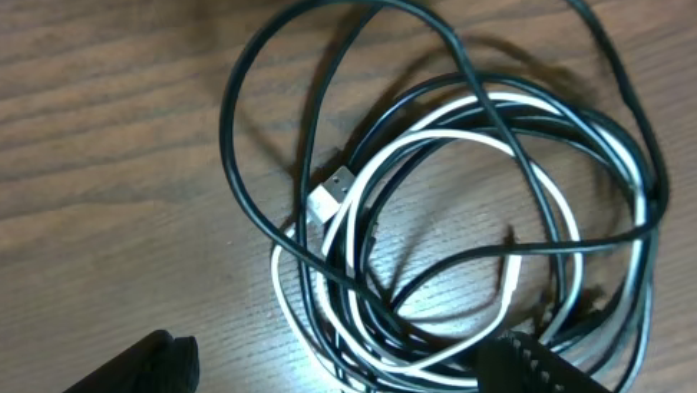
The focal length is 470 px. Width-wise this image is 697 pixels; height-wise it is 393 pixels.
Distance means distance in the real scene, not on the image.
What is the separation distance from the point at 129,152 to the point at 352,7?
0.363 ft

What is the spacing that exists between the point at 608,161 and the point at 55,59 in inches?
8.98

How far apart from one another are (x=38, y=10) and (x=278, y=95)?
0.099m

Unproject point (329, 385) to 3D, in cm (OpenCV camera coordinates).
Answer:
(-1.0, 9.2, 22.8)

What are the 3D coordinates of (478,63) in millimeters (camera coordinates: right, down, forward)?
(55, -57, 200)

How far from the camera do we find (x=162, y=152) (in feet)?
0.641

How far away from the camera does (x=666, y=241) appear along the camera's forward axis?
0.230 m

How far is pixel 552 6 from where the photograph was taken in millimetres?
198

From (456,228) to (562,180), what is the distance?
5.4 centimetres

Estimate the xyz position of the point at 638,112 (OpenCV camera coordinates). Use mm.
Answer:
(125, -36, 201)

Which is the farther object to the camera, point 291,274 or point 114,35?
point 291,274

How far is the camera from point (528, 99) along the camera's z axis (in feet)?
0.612

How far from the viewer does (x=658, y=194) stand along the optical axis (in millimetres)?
193

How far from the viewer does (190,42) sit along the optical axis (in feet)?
0.612

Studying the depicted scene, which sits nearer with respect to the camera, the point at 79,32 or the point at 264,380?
the point at 79,32

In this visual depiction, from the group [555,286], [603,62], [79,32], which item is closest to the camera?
[79,32]

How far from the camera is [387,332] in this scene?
213 mm

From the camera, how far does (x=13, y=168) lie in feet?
0.625

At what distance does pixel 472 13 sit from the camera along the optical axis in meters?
0.195

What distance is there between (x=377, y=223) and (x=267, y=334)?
74mm

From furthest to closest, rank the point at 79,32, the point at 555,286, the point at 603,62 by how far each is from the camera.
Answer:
the point at 555,286 → the point at 603,62 → the point at 79,32

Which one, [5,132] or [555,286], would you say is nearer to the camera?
[5,132]

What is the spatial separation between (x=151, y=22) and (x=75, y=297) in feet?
0.410
